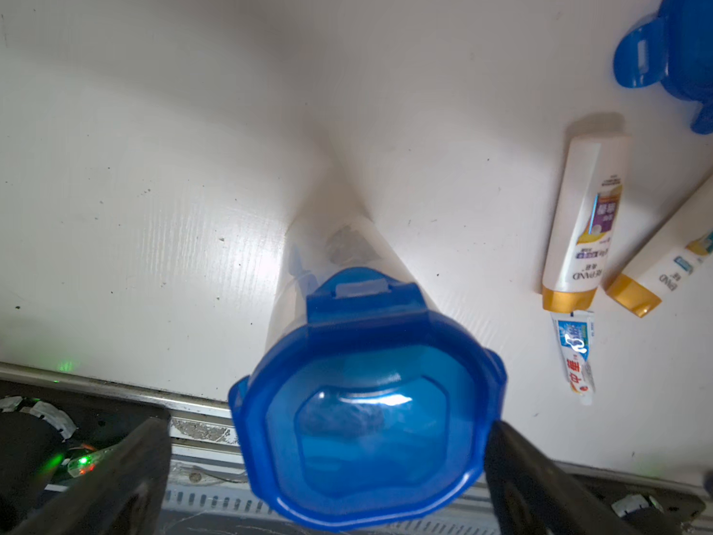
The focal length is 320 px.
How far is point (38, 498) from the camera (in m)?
0.241
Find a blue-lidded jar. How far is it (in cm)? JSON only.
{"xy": [365, 407], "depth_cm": 9.0}
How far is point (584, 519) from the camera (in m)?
0.061
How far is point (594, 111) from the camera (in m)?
0.211
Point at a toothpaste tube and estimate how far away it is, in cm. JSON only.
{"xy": [573, 324], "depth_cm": 26.0}
